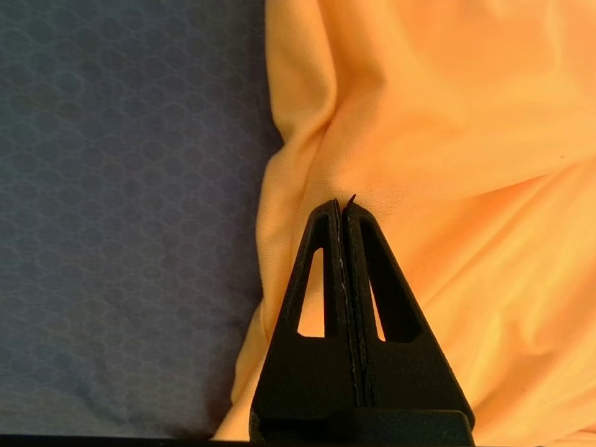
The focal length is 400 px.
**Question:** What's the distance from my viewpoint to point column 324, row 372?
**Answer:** approx. 7.8 cm

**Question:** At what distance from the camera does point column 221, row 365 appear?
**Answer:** approx. 17.1 cm

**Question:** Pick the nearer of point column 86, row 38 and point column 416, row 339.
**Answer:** point column 416, row 339

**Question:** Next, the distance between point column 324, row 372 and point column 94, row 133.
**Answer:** approx. 10.5 cm

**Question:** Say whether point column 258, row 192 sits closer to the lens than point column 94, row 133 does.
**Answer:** no

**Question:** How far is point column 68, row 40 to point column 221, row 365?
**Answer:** approx. 13.1 cm

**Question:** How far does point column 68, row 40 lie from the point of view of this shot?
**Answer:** approx. 12.3 cm

